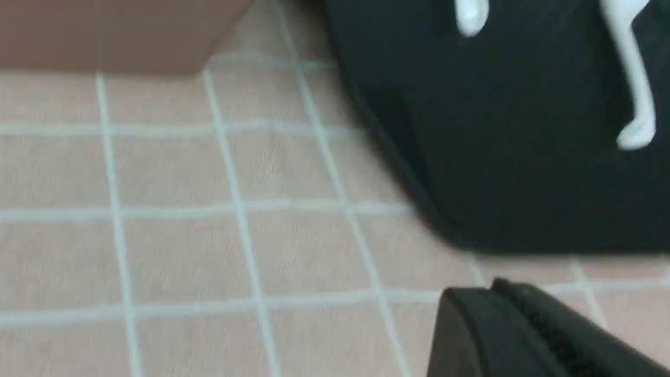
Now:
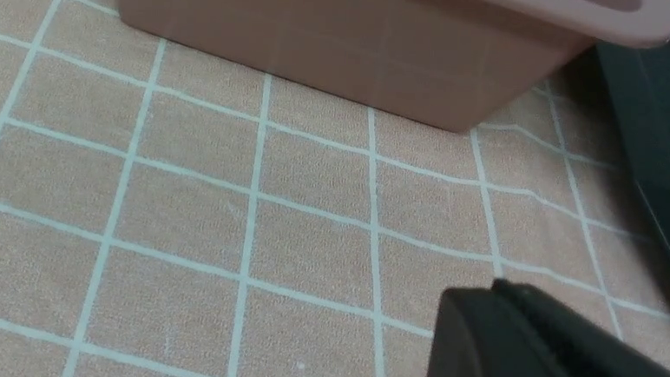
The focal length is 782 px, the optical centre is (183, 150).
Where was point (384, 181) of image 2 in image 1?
[122, 155]
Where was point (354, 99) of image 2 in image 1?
[79, 69]
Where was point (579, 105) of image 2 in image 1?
[307, 6]
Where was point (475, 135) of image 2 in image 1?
[207, 74]
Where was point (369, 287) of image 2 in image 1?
[117, 278]
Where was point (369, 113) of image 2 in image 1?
[97, 80]
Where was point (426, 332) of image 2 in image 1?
[181, 308]
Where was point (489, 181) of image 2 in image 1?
[225, 120]
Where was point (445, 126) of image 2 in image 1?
[176, 74]
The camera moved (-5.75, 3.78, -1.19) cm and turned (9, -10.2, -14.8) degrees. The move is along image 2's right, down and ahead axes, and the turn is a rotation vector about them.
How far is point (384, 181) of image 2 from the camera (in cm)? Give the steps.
Same point in image 1: (122, 155)
Lens distortion: small
Without the rotation = (122, 155) rotated by (-9, 10.2, 14.8) degrees = (245, 280)
Shift in x = 245 - 384 = -139 px
Pixels from centre = 245 - 183 = 62 px
Depth = (focal length * move right - pixels from centre * move ahead) / shift = (782 * (-5.75) - 62 * (-1.19)) / (-139) = (-4496.5 - (-73.78)) / (-139) = -4422.72 / (-139) = 31.8 cm
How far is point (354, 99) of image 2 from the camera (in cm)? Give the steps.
Same point in image 1: (79, 69)
Lens distortion: small
Without the rotation = (79, 69) rotated by (-9, 10.2, 14.8) degrees = (226, 186)
Shift in x = 226 - 354 = -128 px
Pixels from centre = 226 - 183 = 43 px
Depth = (focal length * move right - pixels from centre * move ahead) / shift = (782 * (-5.75) - 43 * (-1.19)) / (-128) = (-4496.5 - (-51.17)) / (-128) = -4445.33 / (-128) = 34.7 cm
